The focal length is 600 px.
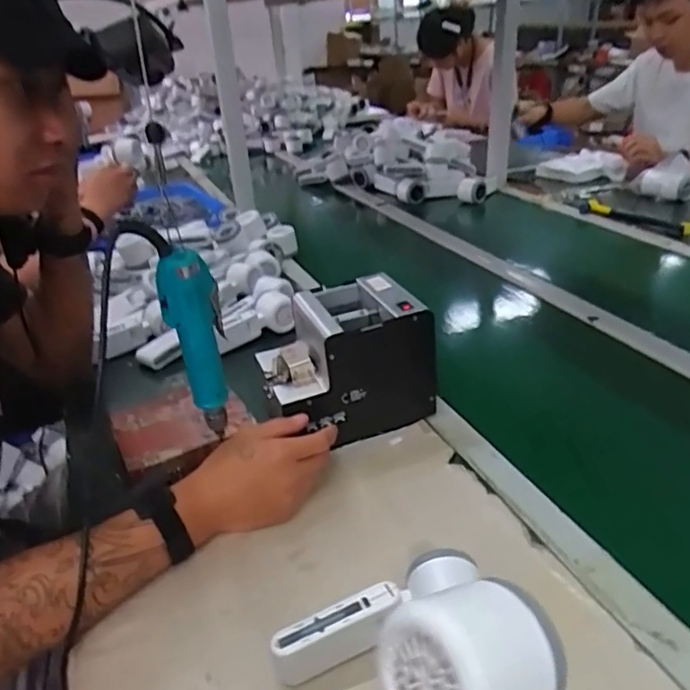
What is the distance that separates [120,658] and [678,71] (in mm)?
1770

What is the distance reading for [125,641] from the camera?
1.550 ft

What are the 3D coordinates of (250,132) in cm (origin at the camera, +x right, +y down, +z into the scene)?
(-31.8, -71.2, 203.1)

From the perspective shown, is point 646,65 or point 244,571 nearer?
point 244,571

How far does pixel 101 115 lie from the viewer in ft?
7.595

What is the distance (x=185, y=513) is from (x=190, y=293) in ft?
0.643

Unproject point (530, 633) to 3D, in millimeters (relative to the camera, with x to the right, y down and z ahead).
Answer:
(73, 114, 230)

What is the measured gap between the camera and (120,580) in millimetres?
489

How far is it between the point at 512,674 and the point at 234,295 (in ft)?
2.686

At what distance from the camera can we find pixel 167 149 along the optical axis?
82.89 inches

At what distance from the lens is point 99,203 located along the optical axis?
4.341 ft

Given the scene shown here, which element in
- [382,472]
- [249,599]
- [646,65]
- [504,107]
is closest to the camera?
[249,599]

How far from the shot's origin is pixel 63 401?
80.4cm

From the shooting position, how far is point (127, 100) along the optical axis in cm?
263.1

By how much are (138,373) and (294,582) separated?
44.8 centimetres

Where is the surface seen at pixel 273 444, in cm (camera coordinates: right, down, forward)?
(-6.8, 9.6, 56.6)

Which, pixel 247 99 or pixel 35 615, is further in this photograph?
pixel 247 99

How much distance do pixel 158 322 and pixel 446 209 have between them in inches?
33.41

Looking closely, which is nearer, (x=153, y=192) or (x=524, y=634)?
(x=524, y=634)

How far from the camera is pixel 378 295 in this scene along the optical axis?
689 millimetres

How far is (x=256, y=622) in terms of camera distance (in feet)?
1.604

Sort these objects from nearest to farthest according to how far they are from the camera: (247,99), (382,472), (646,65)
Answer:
(382,472) → (646,65) → (247,99)

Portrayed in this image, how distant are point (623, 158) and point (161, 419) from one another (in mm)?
1330
